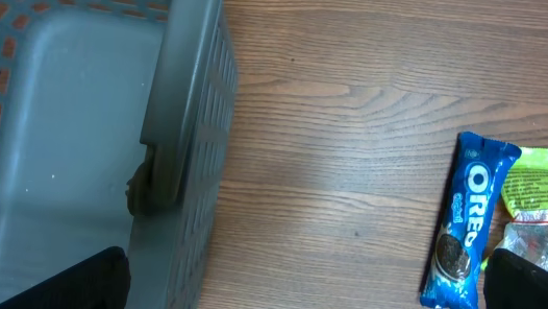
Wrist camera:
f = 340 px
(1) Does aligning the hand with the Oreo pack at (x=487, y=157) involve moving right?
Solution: yes
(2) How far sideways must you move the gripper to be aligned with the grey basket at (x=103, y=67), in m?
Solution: Maybe 0.227m to the left.
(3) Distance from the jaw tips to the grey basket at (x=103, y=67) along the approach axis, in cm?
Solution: 31.2cm more.
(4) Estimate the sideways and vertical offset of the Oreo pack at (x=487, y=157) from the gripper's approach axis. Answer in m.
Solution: Move 0.199m to the right and 0.098m down.
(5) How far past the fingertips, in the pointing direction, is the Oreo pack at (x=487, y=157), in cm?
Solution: Around 25.2cm forward.
